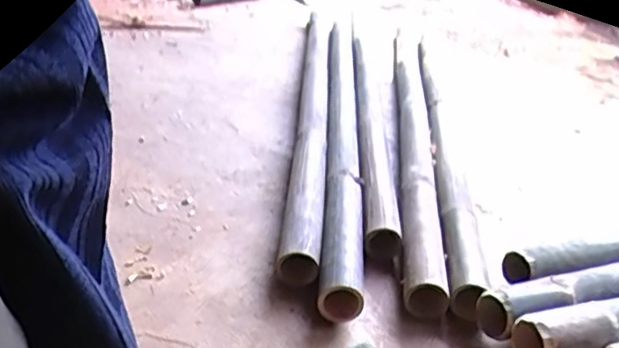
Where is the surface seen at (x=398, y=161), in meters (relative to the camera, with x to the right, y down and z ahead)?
(0.172, -0.024, 1.208)

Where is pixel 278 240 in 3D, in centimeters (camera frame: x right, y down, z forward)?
(-4.7, 10.0, 94.5)

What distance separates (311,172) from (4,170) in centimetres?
88.9

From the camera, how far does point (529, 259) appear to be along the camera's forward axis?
0.860 m

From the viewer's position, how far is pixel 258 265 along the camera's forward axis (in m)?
0.904

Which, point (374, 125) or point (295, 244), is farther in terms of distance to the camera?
point (374, 125)

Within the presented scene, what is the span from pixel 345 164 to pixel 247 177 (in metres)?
0.185

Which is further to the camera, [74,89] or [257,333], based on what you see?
[257,333]

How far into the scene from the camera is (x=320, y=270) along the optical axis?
33.06 inches

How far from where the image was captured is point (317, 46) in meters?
1.839

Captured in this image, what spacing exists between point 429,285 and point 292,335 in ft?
0.638

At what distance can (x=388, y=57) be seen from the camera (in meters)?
1.913

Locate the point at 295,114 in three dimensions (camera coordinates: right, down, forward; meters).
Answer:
(-0.030, -0.129, 1.357)

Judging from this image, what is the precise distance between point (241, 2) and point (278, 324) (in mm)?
1642

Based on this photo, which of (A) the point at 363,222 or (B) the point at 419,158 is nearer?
(A) the point at 363,222

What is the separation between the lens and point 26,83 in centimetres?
18.9

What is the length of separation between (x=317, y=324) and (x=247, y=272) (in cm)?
14.0

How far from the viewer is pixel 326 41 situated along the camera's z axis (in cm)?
191.6

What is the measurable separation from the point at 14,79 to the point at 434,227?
2.723ft

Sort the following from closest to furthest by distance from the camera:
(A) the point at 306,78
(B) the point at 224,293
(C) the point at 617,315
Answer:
1. (C) the point at 617,315
2. (B) the point at 224,293
3. (A) the point at 306,78

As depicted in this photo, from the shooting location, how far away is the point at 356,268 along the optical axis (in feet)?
2.777

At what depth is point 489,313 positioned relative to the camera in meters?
0.799

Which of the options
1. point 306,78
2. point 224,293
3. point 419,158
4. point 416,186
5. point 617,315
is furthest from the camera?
point 306,78
